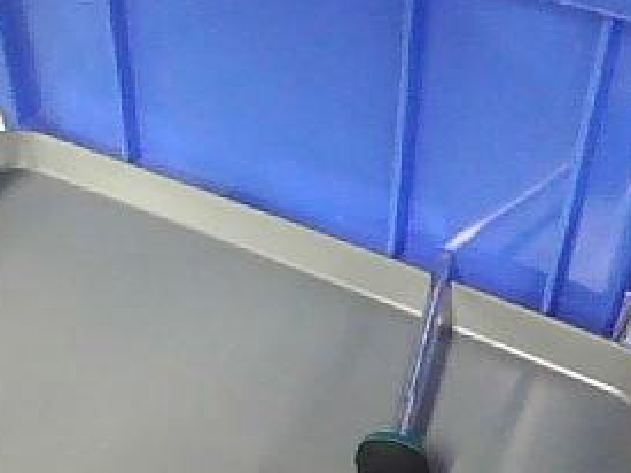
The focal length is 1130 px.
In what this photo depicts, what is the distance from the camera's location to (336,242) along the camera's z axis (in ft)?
1.571

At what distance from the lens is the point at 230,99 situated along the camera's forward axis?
47.1 centimetres

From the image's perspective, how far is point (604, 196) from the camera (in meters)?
0.414

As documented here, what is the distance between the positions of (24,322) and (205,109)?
4.62 inches

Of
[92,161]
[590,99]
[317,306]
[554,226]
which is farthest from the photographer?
[92,161]

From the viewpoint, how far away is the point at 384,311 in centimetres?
46.9

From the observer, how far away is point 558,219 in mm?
428

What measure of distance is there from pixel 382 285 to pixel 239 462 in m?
0.104

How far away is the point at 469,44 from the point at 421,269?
0.106 m

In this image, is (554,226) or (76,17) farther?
(76,17)

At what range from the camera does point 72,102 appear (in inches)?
20.53

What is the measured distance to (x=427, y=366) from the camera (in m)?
0.445

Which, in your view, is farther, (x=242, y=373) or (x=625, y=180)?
(x=242, y=373)

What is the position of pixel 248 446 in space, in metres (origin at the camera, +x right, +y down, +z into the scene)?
(-0.024, 0.077, 0.415)

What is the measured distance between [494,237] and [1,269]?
0.681 ft

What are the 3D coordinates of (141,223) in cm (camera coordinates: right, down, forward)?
(-7.8, -0.6, 50.8)

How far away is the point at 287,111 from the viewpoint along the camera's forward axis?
45.9 cm

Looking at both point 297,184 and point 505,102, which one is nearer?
point 505,102

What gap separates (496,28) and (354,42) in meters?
0.056

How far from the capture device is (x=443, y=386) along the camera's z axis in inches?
17.34

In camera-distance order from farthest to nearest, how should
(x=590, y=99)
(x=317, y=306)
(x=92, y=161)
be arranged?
(x=92, y=161), (x=317, y=306), (x=590, y=99)

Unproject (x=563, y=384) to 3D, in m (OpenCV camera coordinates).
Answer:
(0.094, 0.057, 0.443)

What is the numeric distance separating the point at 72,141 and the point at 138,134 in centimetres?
4.4
